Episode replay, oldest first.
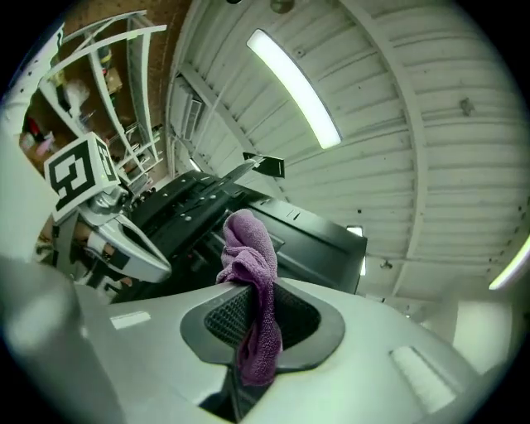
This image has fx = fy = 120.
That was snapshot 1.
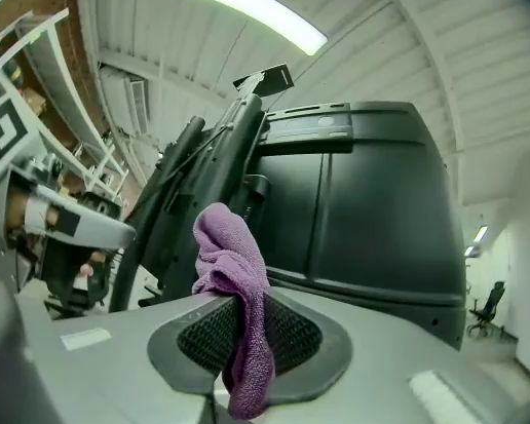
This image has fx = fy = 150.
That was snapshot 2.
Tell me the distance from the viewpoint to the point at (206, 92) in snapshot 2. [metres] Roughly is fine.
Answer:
~1.6 m
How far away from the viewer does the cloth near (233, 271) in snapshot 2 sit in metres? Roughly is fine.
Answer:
~0.1 m
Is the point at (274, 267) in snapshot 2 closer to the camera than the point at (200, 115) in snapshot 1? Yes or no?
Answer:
yes
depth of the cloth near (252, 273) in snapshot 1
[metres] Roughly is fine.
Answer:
~0.1 m
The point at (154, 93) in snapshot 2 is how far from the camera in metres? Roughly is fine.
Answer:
~1.7 m
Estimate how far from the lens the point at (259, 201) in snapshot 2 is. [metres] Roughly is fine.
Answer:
~0.3 m
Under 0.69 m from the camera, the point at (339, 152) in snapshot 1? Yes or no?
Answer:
no
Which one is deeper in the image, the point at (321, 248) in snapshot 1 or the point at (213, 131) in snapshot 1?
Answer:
the point at (213, 131) in snapshot 1
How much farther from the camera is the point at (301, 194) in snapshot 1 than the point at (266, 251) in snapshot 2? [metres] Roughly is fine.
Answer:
1.8 m
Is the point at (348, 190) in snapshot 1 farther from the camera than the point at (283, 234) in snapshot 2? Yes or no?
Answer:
yes
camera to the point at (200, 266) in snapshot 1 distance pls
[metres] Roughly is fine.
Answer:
~0.3 m
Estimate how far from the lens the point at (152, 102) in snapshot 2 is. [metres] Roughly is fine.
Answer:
~1.8 m
